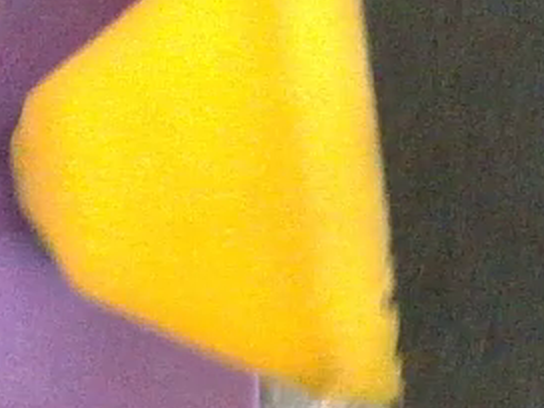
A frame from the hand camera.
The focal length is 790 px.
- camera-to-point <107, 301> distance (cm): 6
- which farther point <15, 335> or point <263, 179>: point <15, 335>
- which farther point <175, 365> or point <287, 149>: point <175, 365>
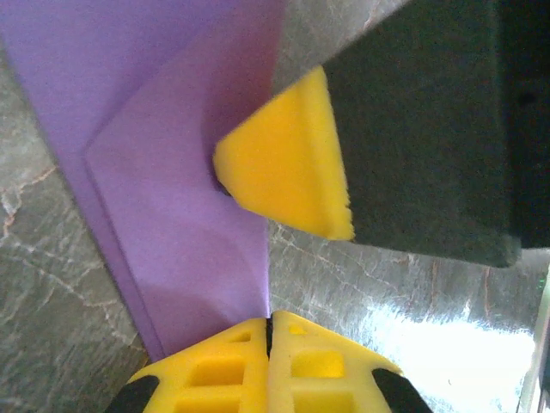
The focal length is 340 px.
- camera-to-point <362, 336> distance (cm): 12
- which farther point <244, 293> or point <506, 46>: point <244, 293>
